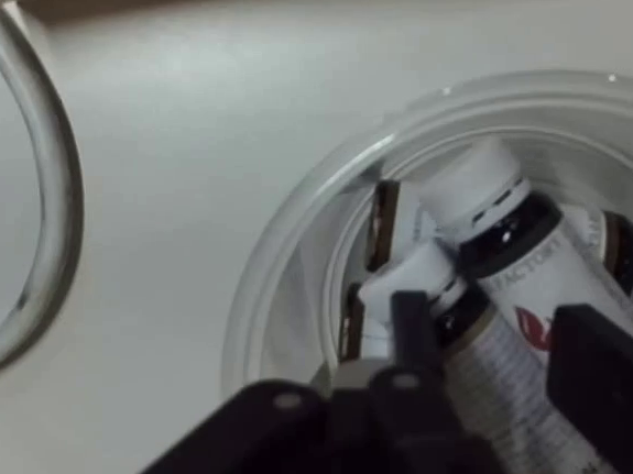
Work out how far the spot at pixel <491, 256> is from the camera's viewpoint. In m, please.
Looks like 0.179 m.

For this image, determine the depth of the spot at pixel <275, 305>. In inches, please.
About 8.1 in.

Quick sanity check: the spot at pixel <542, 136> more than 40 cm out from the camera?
No

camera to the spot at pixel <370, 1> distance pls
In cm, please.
About 20.9 cm.

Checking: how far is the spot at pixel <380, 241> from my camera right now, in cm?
Approximately 19.6 cm.

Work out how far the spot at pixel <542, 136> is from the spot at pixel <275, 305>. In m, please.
approx 0.080 m

